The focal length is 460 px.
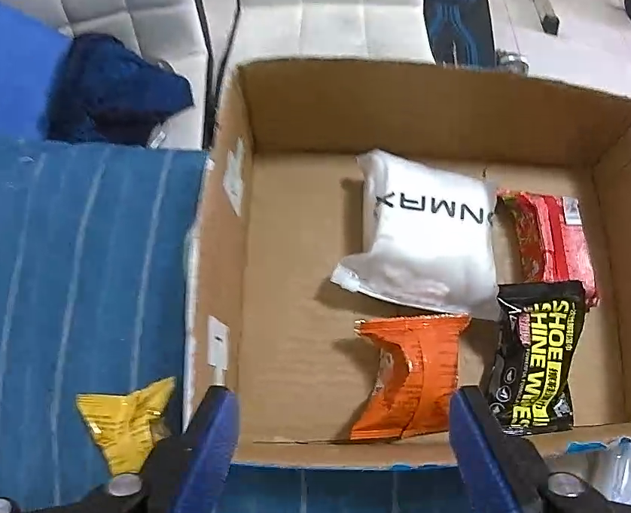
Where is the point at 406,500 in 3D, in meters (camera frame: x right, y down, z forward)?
(0.058, 0.159, 0.269)

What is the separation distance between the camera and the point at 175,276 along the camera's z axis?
1.068ft

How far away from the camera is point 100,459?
27.6 centimetres

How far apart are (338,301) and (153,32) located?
0.656 metres

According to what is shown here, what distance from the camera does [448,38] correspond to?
44.04 inches

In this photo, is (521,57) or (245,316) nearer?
(245,316)

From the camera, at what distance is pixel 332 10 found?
2.666ft

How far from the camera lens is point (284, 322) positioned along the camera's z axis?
1.034 ft

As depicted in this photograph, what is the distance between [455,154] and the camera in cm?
35.0

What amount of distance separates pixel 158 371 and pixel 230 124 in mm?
172

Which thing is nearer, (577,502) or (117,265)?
(577,502)

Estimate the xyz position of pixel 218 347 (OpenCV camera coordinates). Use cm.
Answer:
(-5.7, 5.3, 26.3)

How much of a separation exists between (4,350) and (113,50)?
0.575m

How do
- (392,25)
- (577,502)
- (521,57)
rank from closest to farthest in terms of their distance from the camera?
(577,502), (392,25), (521,57)

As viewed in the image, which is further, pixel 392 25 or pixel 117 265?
pixel 392 25

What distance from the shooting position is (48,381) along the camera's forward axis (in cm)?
29.3

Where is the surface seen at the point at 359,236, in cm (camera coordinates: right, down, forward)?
(3.2, -1.4, 33.3)

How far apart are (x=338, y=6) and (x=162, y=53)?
0.349 m

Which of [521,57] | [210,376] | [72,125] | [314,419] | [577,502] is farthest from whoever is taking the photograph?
[521,57]

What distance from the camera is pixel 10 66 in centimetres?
54.4

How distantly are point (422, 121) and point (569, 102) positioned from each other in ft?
0.370

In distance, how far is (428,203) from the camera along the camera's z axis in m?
0.306

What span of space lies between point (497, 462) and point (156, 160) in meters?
0.348
